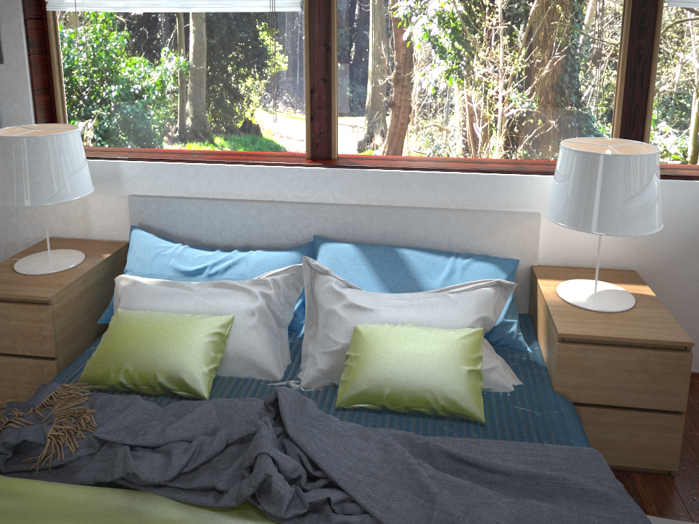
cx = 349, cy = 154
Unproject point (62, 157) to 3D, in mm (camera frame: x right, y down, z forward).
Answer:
(-1160, 16, 2407)

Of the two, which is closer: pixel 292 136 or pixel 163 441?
pixel 163 441

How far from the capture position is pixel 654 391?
1.99 m

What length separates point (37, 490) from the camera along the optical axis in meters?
1.50

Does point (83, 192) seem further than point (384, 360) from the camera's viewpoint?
Yes

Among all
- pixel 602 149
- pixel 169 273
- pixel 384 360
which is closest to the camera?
pixel 384 360

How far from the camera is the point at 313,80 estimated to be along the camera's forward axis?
2.72 metres

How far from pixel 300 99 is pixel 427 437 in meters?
1.61

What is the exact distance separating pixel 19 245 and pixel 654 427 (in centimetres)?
289

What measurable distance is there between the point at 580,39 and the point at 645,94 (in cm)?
36

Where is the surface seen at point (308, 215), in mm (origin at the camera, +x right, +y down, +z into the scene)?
(-183, 279, 2678)

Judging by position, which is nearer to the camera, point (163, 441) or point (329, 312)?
point (163, 441)

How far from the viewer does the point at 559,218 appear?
2146 millimetres

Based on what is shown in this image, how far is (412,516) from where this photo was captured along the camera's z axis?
4.42ft

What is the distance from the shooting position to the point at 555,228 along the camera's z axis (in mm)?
2566

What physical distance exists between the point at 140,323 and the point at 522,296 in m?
1.58

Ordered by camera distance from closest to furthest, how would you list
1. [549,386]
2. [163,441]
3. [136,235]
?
[163,441] → [549,386] → [136,235]

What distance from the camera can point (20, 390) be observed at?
93.2 inches

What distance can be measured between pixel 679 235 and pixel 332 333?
1523 mm

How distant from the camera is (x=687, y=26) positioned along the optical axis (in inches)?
96.8

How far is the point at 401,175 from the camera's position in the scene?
8.59 feet

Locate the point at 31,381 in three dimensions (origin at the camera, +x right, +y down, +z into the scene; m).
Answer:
(-1.26, 0.90, 2.35)

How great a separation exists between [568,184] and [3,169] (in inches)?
84.7
